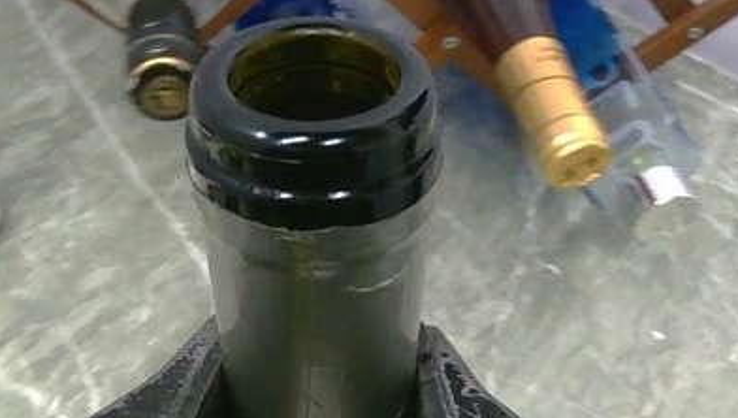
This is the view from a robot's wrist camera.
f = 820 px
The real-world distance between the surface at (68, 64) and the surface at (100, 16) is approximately 5.8 inches.
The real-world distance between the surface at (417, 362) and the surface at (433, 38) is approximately 14.2 inches.
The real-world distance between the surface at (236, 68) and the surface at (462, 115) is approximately 18.4 inches.
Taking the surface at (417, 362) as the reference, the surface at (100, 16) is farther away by 11.5 inches.
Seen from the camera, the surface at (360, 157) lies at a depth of 3.2 inches.
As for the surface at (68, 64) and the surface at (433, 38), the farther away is the surface at (68, 64).
